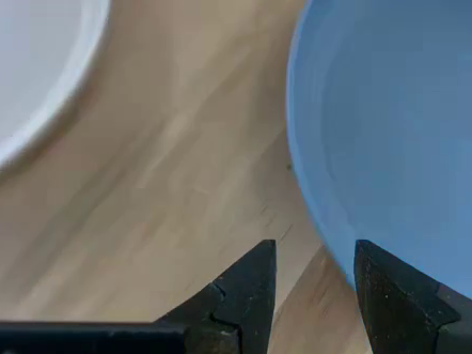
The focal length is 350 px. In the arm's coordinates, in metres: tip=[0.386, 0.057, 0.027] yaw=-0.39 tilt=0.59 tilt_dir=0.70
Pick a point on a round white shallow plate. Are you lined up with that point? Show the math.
Round white shallow plate: pixel (21, 43)
Where the gripper would land: (285, 255)
Gap right in the image ~ -0.101 m
Gap up in the image ~ 0.074 m
Image right, in the arm's axes = (cos(yaw), sin(yaw)) = (cos(-0.39), sin(-0.39)) = (0.925, -0.380)
Image up, in the arm's axes = (-sin(yaw), cos(yaw)) = (0.380, 0.925)
Move = gap right * image right + gap up * image up = -0.101 * (0.925, -0.380) + 0.074 * (0.380, 0.925) = (-0.065, 0.107) m
Target = tip + move = (0.386, 0.057) + (-0.065, 0.107) = (0.321, 0.164) m
Length of the move = sqrt((-0.065)**2 + 0.107**2) = 0.125 m
Lined up (within 0.02 m)? 0.125 >= 0.02, so no
